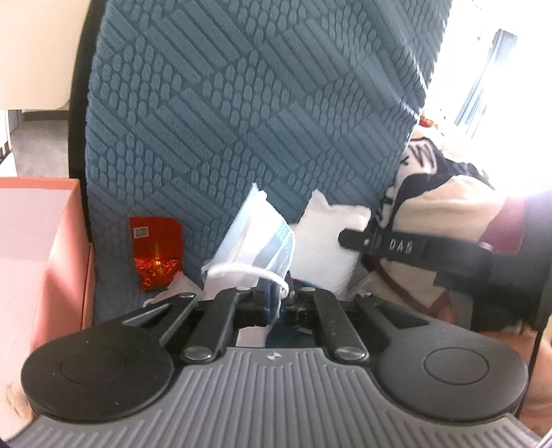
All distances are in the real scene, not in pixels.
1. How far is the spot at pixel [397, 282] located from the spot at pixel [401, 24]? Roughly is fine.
31 centimetres
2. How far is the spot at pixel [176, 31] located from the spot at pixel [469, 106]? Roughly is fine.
334 centimetres
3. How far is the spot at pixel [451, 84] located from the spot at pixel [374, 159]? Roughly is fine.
286 centimetres
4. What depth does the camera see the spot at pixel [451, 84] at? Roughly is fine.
That's 204 centimetres.
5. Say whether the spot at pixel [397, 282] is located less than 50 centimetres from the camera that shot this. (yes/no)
Yes.
